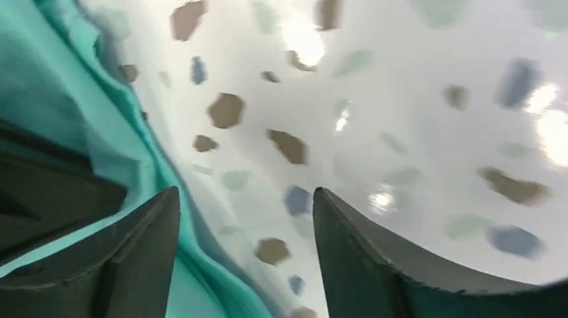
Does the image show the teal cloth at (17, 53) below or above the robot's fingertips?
Above.
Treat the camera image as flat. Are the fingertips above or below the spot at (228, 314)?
Above.
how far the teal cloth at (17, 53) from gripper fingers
11.5 centimeters.
